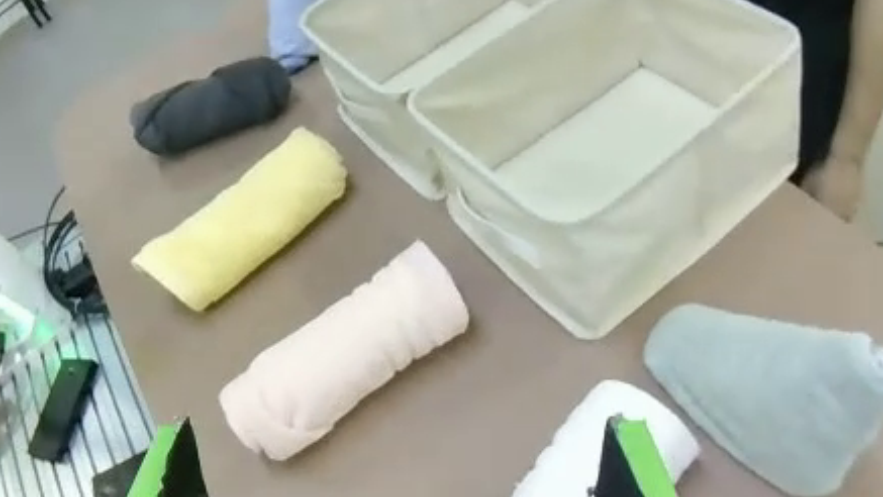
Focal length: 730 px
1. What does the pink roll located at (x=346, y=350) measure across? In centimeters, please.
7.7 cm
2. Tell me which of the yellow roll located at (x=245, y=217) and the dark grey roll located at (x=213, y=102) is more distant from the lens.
The dark grey roll
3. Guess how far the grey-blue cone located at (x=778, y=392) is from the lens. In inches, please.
14.6 in
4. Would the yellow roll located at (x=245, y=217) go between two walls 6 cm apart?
No
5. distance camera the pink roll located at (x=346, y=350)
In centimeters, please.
56.5 cm
